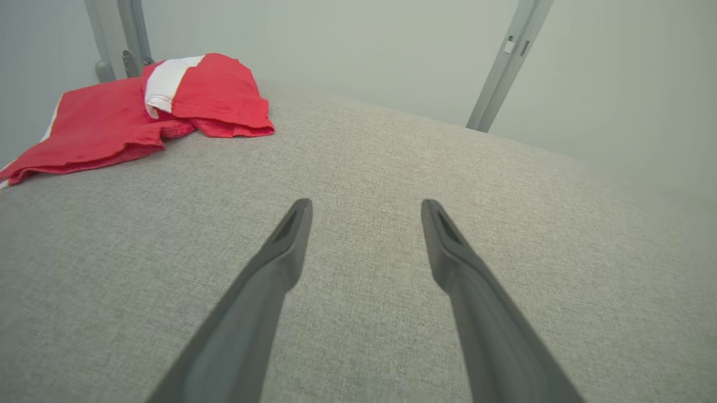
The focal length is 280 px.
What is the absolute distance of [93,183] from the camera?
22.0cm

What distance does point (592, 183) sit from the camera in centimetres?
36.7

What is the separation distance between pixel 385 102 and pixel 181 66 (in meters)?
0.54

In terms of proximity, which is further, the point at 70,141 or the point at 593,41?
the point at 593,41

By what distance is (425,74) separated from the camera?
711 millimetres

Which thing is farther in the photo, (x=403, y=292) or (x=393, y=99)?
(x=393, y=99)

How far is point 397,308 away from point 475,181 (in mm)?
189

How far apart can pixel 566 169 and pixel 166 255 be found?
488mm

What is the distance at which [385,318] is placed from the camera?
0.18 m

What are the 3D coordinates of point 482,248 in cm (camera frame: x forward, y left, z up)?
(23.2, -10.7, -4.8)

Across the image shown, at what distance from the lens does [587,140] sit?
28.98 inches

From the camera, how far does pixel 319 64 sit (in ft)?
2.44

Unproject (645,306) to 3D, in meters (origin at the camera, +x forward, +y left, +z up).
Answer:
(0.214, -0.242, -0.096)

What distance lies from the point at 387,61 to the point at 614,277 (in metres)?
0.65

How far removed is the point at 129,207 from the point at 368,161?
218 millimetres

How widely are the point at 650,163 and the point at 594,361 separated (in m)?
0.90

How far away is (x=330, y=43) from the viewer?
0.71 metres

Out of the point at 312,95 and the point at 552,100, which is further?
the point at 552,100

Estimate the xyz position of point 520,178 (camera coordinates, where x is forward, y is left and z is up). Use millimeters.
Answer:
(336, -203, 18)

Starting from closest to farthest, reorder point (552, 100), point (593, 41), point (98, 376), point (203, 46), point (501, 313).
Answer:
point (501, 313) < point (98, 376) < point (593, 41) < point (552, 100) < point (203, 46)

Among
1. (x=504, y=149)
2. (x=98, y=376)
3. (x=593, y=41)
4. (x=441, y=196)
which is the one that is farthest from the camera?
(x=593, y=41)

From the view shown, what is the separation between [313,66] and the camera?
750 mm

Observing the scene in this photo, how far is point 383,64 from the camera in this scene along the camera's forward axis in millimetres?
716
